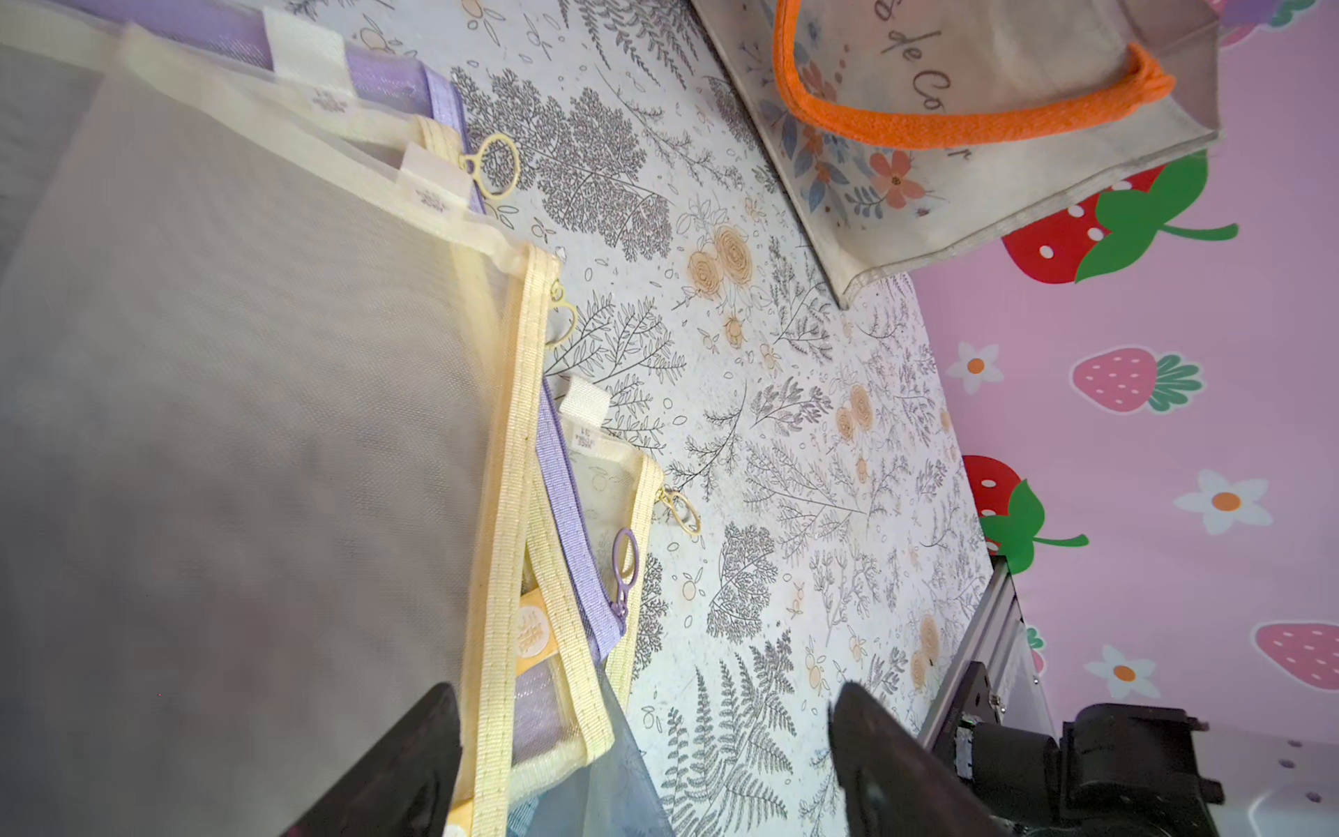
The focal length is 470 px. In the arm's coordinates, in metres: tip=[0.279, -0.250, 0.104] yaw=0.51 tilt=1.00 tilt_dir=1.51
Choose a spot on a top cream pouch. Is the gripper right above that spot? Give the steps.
Top cream pouch: at (252, 364)
Spot straight below the gripper: (514, 666)
Gap right in the image ~ -0.079 m
Gap up in the image ~ 0.080 m
Image right, in the arm's axes = (cos(yaw), sin(yaw)) = (cos(0.51), sin(0.51)) = (0.873, 0.488)
Image up, in the arm's axes = (-sin(yaw), cos(yaw)) = (-0.488, 0.873)
Move = gap right * image right + gap up * image up = -0.079 * (0.873, 0.488) + 0.080 * (-0.488, 0.873) = (-0.108, 0.031) m
Target = tip + move = (0.279, -0.250) + (-0.108, 0.031) = (0.171, -0.219) m
Distance to move = sqrt((-0.108)**2 + 0.031**2) = 0.112 m
Lined up (within 0.02 m)? 0.112 >= 0.02, so no
